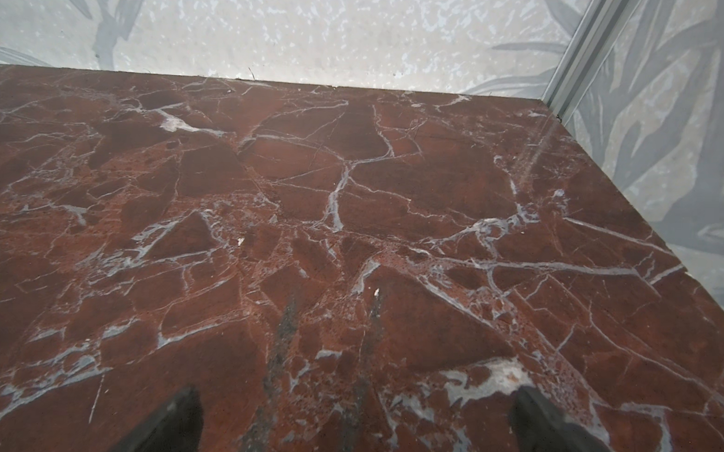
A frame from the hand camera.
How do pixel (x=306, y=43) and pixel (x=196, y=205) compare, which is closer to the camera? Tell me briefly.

Pixel (x=196, y=205) is closest.

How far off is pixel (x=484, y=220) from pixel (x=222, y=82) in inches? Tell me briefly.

I get 13.0 inches.

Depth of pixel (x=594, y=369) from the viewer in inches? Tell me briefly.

I'd say 7.6 inches.

